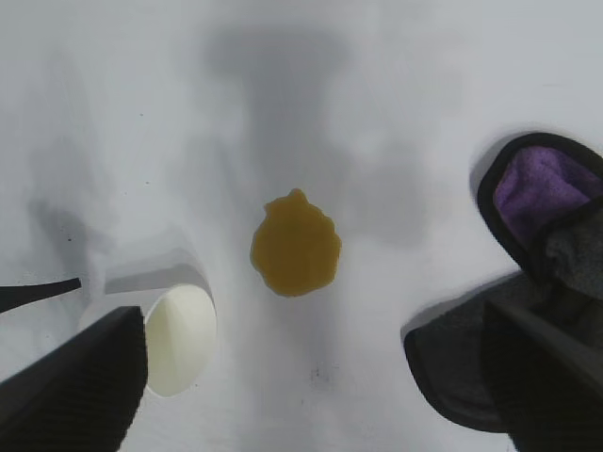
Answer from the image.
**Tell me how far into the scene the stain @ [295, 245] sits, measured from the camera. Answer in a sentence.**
The distance between the camera and the stain @ [295, 245] comes out to 12.5in.

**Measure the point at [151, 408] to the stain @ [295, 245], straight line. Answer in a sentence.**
A straight line from the point at [151, 408] to the stain @ [295, 245] would be 6.9in long.

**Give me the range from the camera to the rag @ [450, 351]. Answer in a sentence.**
From where the picture was taken, the rag @ [450, 351] is about 10.3in away.

